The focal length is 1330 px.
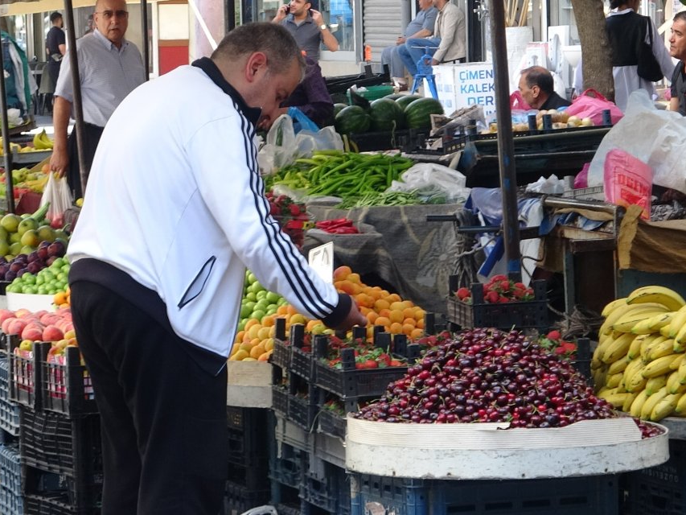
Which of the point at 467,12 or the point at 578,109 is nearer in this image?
the point at 578,109

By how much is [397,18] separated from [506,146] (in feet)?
71.8

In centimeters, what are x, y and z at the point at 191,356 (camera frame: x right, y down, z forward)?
(-43, 28, 384)

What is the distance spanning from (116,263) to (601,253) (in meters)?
2.80

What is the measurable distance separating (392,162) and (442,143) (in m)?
0.50

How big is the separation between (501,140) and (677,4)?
1669 cm

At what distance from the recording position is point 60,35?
26.9 meters

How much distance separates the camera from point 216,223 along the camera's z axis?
384 centimetres

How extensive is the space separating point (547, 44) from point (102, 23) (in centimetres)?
1058

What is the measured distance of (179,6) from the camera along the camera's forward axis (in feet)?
61.7

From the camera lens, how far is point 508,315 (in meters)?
4.76

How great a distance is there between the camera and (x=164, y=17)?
62.0 feet

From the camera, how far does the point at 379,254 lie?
7.06 metres

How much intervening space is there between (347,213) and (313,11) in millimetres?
12080

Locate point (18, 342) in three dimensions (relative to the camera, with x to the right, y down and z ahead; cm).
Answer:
(-143, 38, 592)

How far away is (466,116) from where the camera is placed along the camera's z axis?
10.2m

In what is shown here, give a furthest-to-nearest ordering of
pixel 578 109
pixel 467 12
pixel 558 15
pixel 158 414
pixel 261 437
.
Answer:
pixel 558 15 > pixel 467 12 > pixel 578 109 > pixel 261 437 > pixel 158 414

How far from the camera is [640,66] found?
38.8 feet

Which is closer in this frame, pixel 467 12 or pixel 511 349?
pixel 511 349

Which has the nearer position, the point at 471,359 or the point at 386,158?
the point at 471,359

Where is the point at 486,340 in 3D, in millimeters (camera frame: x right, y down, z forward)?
(454, 264, 4211)

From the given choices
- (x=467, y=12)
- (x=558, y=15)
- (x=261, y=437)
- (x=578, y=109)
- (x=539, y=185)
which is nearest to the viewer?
(x=261, y=437)

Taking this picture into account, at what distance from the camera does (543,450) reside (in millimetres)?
3816
